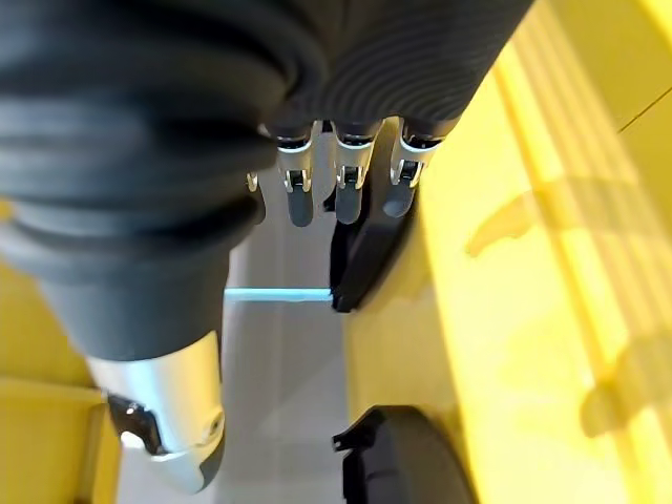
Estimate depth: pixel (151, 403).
Approx. 7.8 cm
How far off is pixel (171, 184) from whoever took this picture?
Approx. 4.9 cm
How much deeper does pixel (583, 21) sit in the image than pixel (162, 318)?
Approx. 15.5 cm
